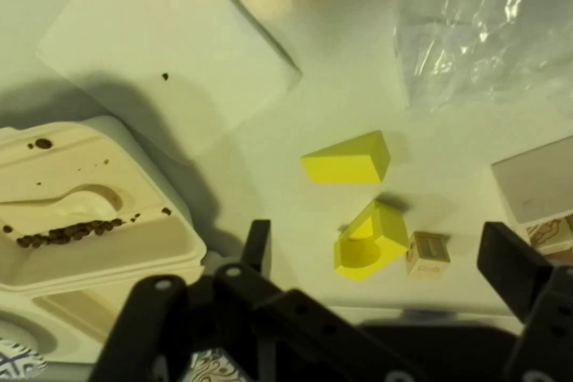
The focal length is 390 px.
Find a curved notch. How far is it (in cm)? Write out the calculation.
Pixel: (391, 231)
Opposite edges: (341, 274), (402, 213)
Size in pixels = √((402 − 341)² + (274 − 213)²) = 86 px
Actual size ≈ 7.4 cm
Depth = focal length × actual size ÷ size in pixels = 390 × 7.4 ÷ 86 = 33.6 cm
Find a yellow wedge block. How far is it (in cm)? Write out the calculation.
Pixel: (345, 169)
Opposite edges: (310, 179), (389, 153)
Size in pixels = √((389 − 310)² + (179 − 153)²) = 83 px
Actual size ≈ 6.5 cm
Depth = focal length × actual size ÷ size in pixels = 390 × 6.5 ÷ 83 = 30.5 cm
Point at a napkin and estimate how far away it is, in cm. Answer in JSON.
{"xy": [171, 63], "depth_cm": 25.0}
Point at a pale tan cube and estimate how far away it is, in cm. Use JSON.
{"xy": [428, 255], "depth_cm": 34.5}
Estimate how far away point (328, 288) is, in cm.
43.8
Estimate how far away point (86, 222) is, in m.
0.36
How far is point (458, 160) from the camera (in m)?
0.30
